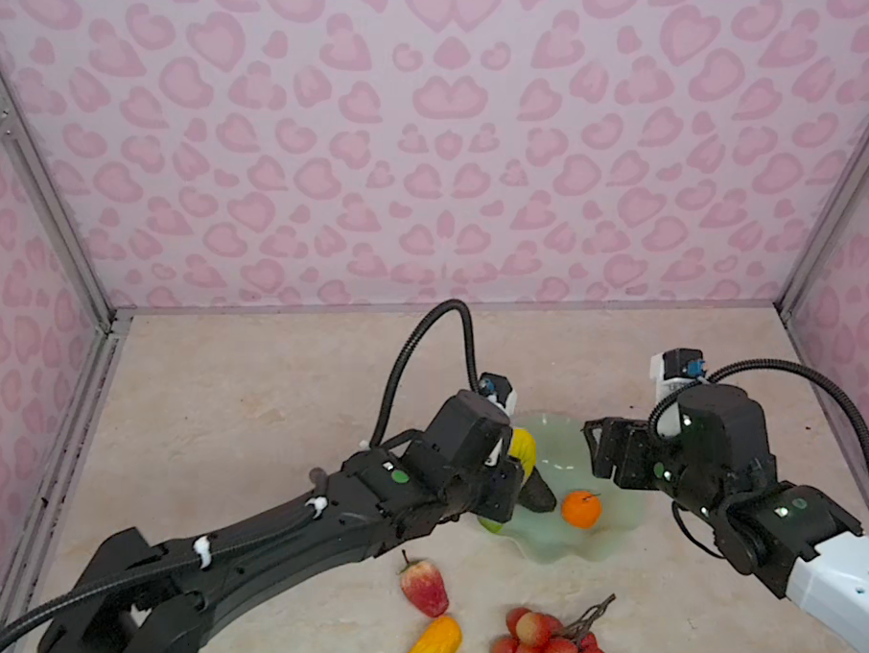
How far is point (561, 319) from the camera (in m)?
1.227
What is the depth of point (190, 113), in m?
0.998
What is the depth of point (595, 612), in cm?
84.6
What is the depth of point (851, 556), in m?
0.530
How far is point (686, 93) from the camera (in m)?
0.984
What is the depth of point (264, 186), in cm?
108.6
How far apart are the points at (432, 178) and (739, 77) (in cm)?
44.0
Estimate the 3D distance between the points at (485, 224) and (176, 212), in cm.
48.5
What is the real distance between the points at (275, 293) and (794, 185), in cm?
84.8
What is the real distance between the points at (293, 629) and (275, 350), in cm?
48.1
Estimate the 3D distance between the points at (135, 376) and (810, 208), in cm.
110.7
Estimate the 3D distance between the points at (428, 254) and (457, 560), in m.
0.504
